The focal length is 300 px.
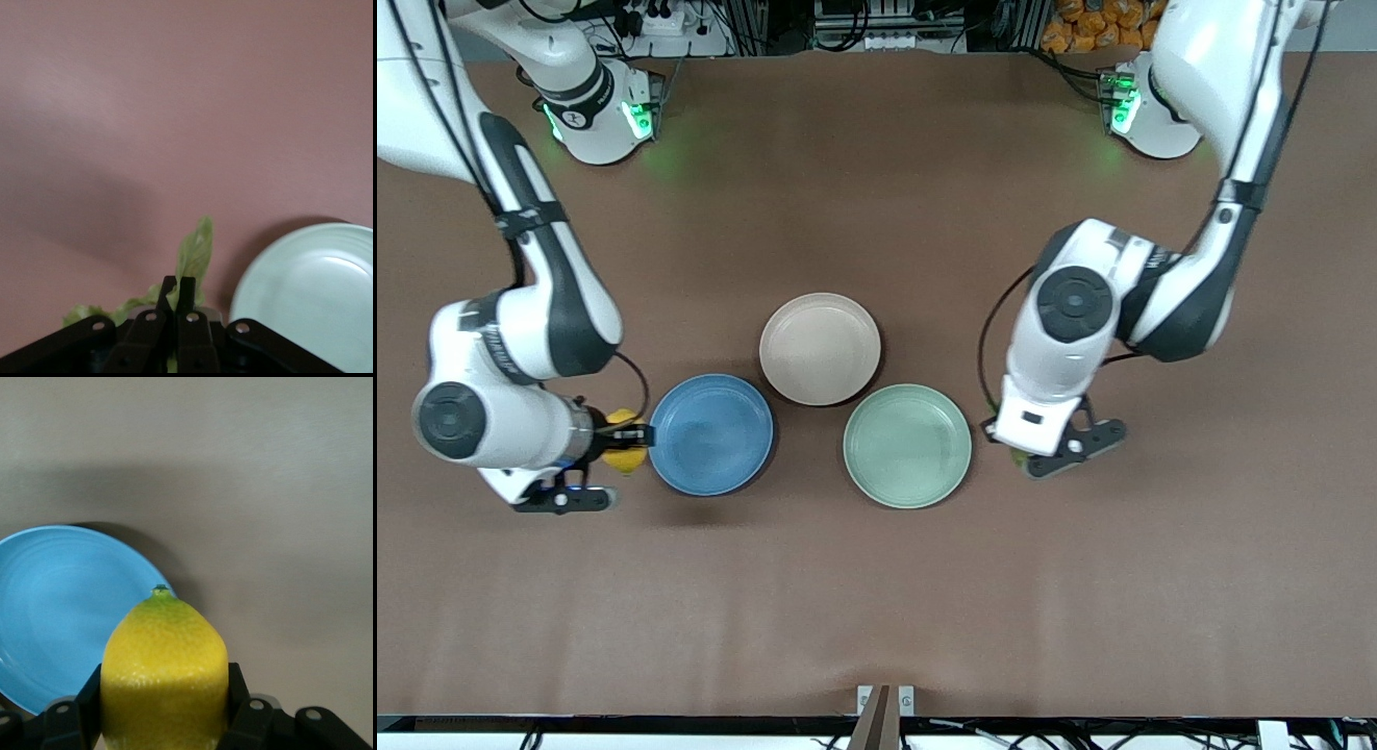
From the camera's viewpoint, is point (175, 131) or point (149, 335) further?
point (175, 131)

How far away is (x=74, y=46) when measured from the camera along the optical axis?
0.30 metres

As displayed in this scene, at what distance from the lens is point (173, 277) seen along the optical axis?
15.8 centimetres

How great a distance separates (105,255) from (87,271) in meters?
0.03

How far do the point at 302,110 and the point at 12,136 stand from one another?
29.3 cm

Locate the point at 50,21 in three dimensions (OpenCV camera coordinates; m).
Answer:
(-0.135, -0.163, 0.303)

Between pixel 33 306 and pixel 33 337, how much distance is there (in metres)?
0.03

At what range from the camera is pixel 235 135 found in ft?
0.98

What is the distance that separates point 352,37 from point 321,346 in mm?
309

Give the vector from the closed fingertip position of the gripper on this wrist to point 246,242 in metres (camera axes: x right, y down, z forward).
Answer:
(0.064, -0.007, 0.139)

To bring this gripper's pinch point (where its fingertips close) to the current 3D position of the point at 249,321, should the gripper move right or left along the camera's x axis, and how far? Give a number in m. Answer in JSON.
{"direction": "right", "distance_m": 0.028}

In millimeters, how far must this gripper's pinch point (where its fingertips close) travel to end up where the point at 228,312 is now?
165

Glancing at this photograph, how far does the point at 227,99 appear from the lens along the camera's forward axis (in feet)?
0.97

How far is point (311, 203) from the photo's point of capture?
29.7cm

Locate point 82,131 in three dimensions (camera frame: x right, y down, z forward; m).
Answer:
(-0.104, -0.055, 0.306)

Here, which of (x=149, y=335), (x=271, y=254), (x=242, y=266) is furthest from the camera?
(x=242, y=266)

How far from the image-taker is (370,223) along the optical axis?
29.5 centimetres

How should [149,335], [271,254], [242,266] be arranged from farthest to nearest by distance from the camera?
[242,266], [271,254], [149,335]

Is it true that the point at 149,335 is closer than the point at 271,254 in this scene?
Yes

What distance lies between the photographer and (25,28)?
0.30 m

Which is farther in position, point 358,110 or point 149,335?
point 358,110

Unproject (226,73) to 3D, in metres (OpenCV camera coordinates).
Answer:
(0.040, -0.111, 0.295)

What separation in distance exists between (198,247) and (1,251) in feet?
0.84

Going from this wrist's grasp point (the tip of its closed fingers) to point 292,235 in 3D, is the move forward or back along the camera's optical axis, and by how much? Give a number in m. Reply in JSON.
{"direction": "forward", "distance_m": 0.113}

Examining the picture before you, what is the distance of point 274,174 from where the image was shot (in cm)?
29.8

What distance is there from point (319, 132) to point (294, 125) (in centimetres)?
2.5

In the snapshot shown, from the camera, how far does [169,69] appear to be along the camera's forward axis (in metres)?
0.30
